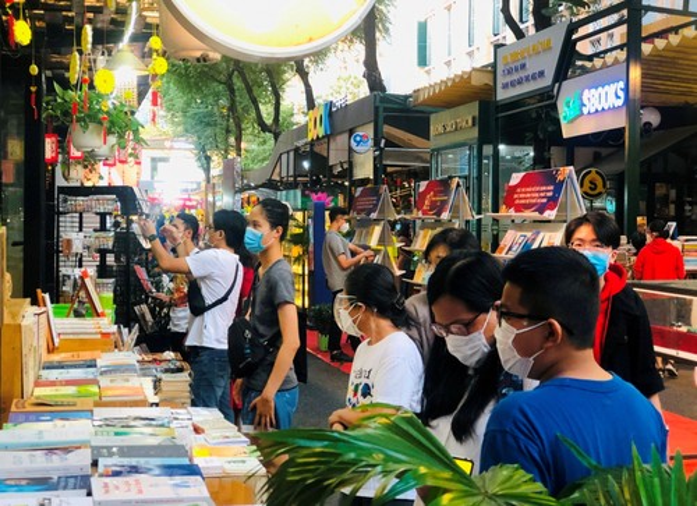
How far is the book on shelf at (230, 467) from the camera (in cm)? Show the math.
Endpoints: (199, 467), (263, 465)
Physical size ≈ 22.5 cm
Apparent size = √((263 - 199)² + (467 - 465)²) = 64 px
Focal length ≈ 910 px
Distance = focal length · physical size / apparent size = 910 · 22.5 / 64 = 319.9 cm
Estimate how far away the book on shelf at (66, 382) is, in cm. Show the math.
Endpoints: (34, 383), (98, 381)
Physical size ≈ 33.0 cm
Apparent size = √((98 - 34)² + (383 - 381)²) = 64 px
Distance = focal length · physical size / apparent size = 910 · 33.0 / 64 = 469.2 cm
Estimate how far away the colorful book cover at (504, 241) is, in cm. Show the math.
Endpoints: (513, 229), (499, 255)
Physical size ≈ 33.2 cm
Apparent size = √((513 - 499)² + (255 - 229)²) = 30 px
Distance = focal length · physical size / apparent size = 910 · 33.2 / 30 = 1007.1 cm
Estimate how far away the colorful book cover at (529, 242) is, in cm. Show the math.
Endpoints: (536, 230), (524, 251)
Physical size ≈ 26.6 cm
Apparent size = √((536 - 524)² + (251 - 230)²) = 24 px
Distance = focal length · physical size / apparent size = 910 · 26.6 / 24 = 1008.6 cm
